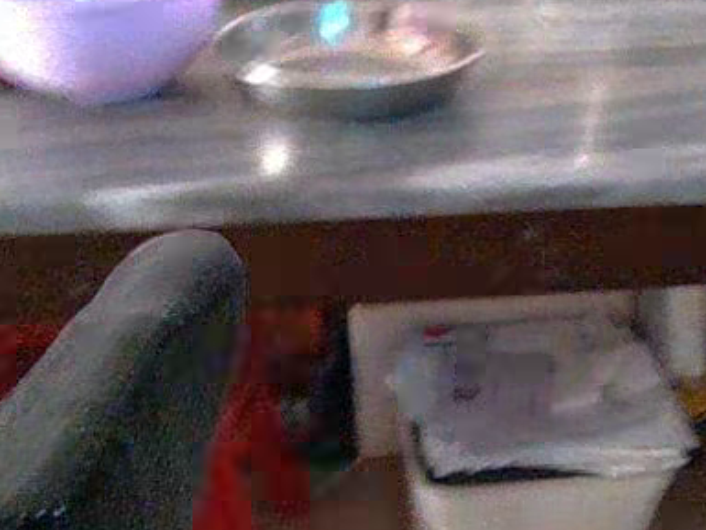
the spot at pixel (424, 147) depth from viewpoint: 0.380 m.
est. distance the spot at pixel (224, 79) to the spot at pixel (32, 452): 0.403 m.
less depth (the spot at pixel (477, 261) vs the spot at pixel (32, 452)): The spot at pixel (32, 452).
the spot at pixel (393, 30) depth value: 0.457 m.
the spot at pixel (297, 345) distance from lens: 1.031 m.
